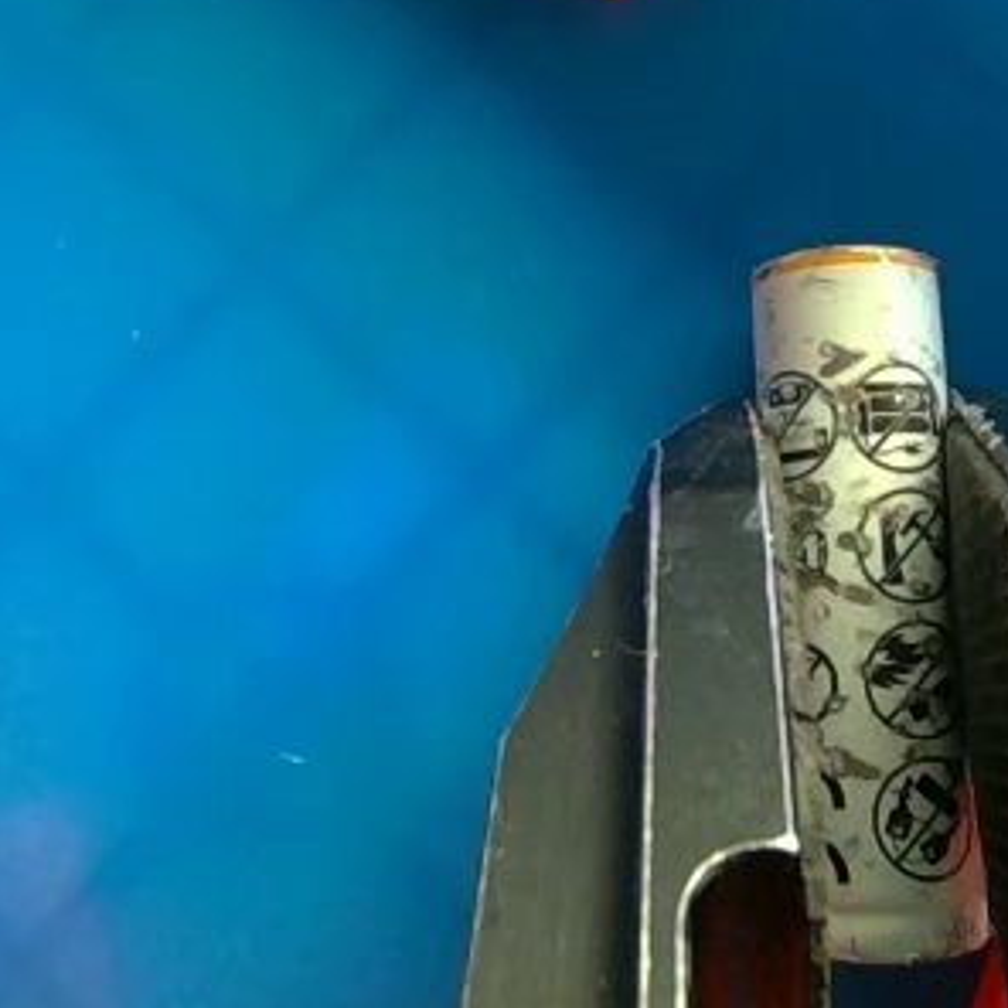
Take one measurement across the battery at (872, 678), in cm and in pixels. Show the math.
Actual span ~ 4.6 cm
Edges: (839, 246), (894, 962)
Span in pixels = sqrt((894 - 839)**2 + (962 - 246)**2) = 718 px
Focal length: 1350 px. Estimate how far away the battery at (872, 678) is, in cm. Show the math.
Depth = focal length * actual span / span in pixels = 1350 * 4.6 / 718 = 8.6 cm
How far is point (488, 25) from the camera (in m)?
0.110
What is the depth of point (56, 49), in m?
0.111
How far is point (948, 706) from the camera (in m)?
0.086
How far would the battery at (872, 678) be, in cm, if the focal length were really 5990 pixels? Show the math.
Depth = focal length * actual span / span in pixels = 5990 * 4.6 / 718 = 38.4 cm
